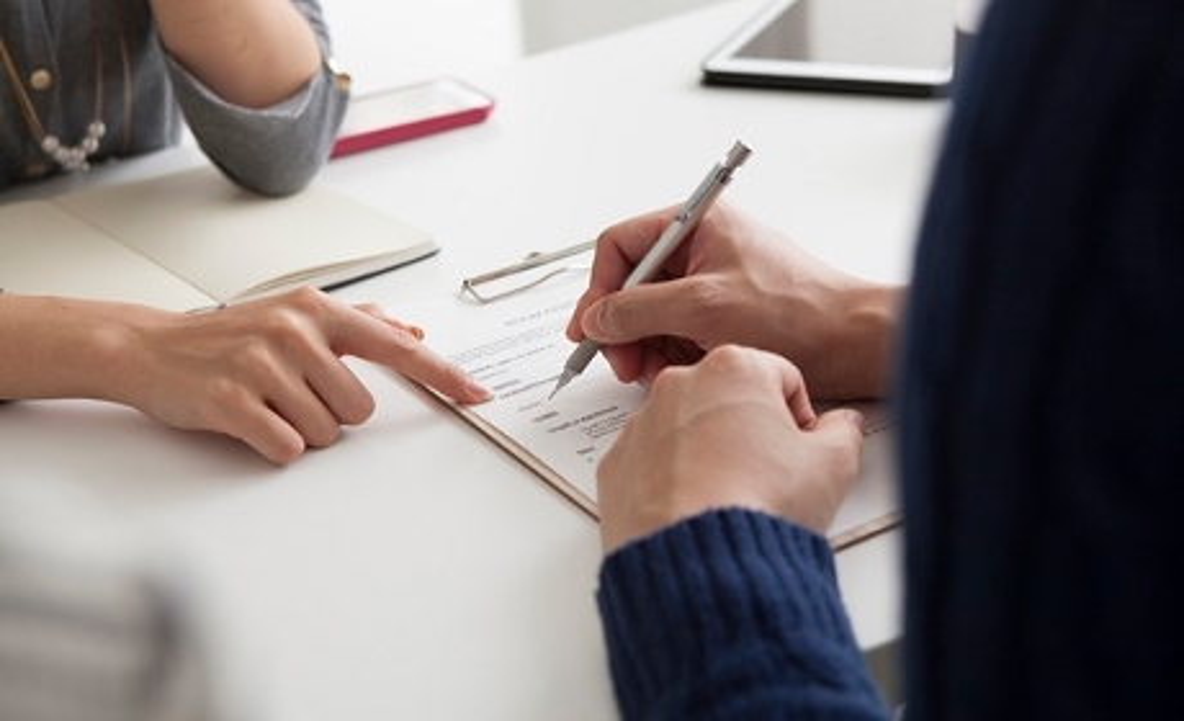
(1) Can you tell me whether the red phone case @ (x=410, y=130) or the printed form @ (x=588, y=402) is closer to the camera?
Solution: printed form
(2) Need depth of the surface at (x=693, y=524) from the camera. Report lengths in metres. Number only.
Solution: 0.936
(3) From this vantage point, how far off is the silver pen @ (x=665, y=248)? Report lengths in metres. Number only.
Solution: 1.168
